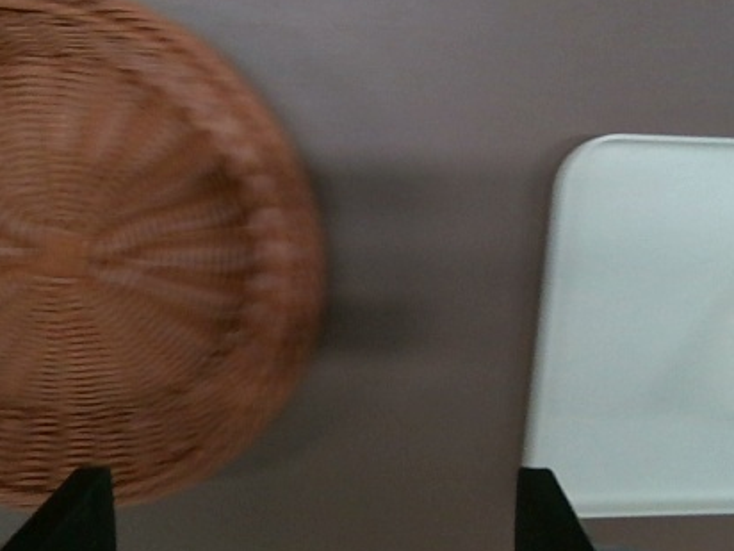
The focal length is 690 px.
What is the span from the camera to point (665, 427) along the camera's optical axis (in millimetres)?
477

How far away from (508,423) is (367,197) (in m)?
0.183

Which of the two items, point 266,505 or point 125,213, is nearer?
point 125,213

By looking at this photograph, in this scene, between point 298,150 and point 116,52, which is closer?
point 116,52

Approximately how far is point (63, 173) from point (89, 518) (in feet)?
0.964

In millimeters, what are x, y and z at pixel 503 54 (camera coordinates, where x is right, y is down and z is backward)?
(79, -129, -399)

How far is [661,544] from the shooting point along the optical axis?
1.661 feet

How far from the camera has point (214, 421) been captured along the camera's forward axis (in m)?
0.404

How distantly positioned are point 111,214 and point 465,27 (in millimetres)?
230

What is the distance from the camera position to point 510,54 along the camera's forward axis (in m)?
0.399

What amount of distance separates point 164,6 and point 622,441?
403 mm

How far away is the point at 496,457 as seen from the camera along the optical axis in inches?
18.72

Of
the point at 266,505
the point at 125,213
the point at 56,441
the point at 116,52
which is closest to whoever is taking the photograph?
the point at 116,52

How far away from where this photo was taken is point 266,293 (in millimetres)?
392

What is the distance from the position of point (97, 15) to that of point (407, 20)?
6.53 inches

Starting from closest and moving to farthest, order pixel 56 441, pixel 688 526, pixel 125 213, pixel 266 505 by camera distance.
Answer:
1. pixel 125 213
2. pixel 56 441
3. pixel 266 505
4. pixel 688 526

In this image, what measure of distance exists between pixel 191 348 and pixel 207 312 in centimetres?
2.5

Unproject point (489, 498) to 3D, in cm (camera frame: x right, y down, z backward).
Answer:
(8.5, 15.5, -48.4)

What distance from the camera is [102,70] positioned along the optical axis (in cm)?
37.1

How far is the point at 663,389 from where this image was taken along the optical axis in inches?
18.44

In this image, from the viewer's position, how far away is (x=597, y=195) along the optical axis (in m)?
0.426

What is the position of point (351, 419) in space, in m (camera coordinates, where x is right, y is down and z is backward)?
(-0.010, 0.095, -0.459)

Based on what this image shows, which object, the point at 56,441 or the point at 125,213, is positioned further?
the point at 56,441
